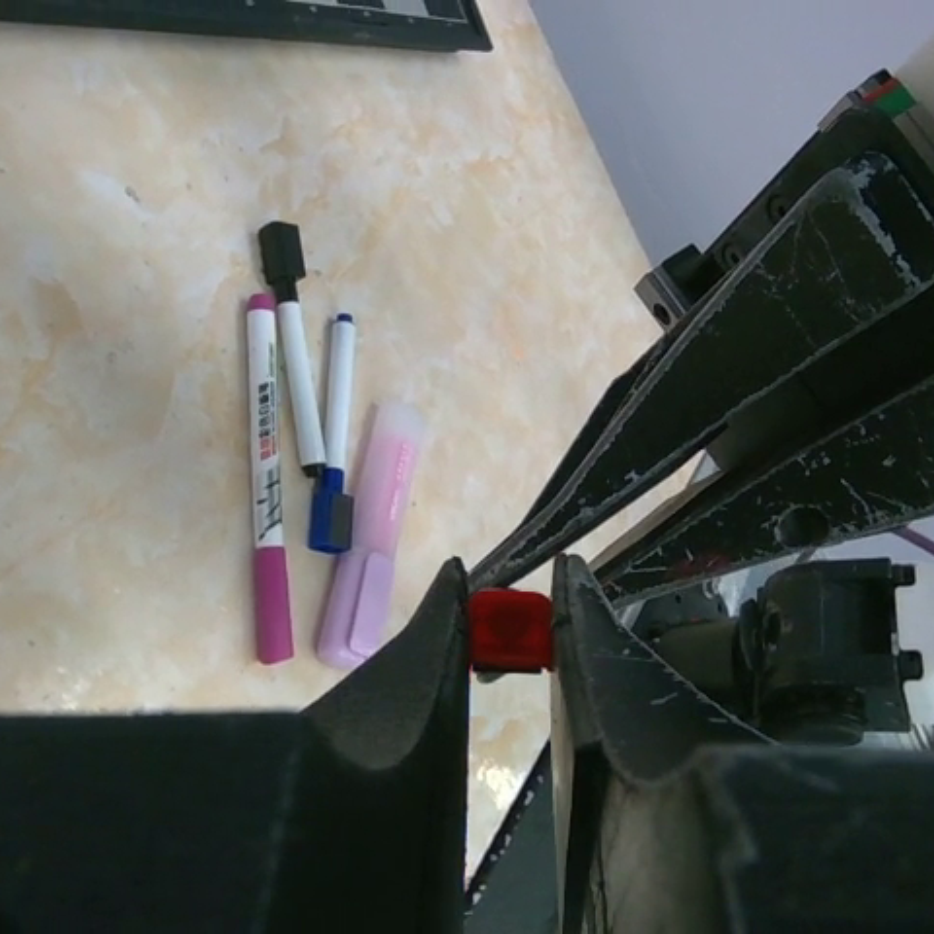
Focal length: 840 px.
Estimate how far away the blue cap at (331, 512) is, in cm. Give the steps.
Actual span ≈ 3.5 cm
Edges: (329, 553), (334, 468)
Span in the image = sqrt((334 - 329)^2 + (553 - 468)^2) = 85 px
Distance = focal length * actual span / span in the image = 840 * 3.5 / 85 = 34.6 cm
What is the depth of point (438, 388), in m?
0.412
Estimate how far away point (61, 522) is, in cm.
25.9
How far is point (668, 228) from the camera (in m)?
0.664
